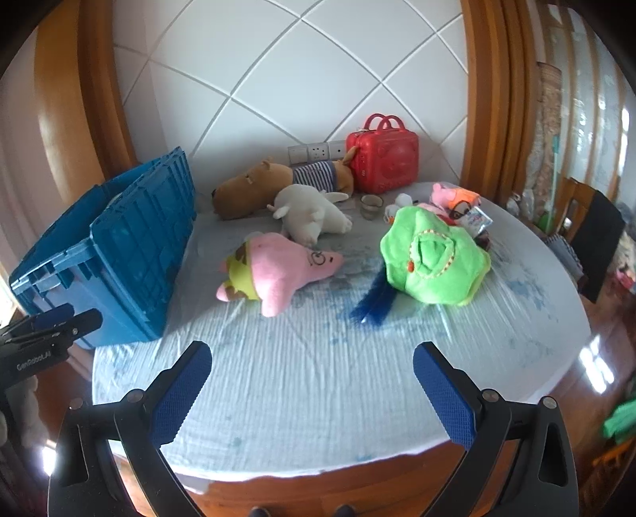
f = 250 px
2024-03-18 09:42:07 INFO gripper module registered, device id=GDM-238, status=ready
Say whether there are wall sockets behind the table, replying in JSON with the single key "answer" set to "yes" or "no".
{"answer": "yes"}
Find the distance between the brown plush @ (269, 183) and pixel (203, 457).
Approximately 0.750 m.
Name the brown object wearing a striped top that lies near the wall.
a plush toy animal
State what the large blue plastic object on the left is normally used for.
storing or carrying things
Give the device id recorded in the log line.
GDM-238
